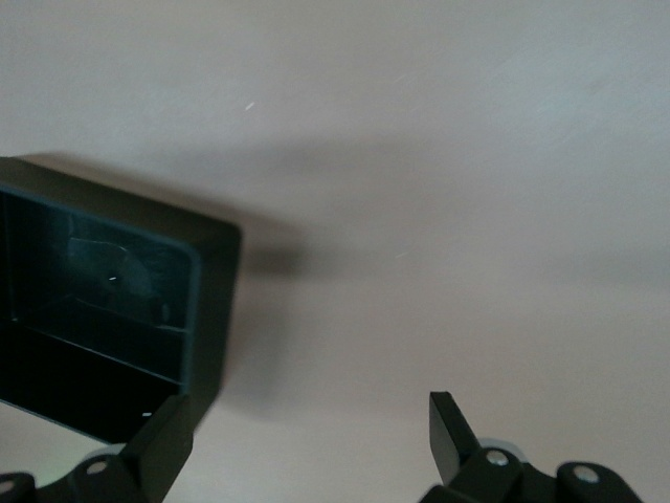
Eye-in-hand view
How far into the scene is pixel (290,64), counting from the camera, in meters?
0.354m, roughly.
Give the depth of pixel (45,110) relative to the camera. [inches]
It's about 16.7in away.
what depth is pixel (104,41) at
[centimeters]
I'd say 38.6cm.
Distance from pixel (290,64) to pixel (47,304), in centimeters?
Just about 39.4cm.
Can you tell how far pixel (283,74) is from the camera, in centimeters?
I'd estimate 35.8cm.
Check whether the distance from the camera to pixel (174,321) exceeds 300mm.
Yes.
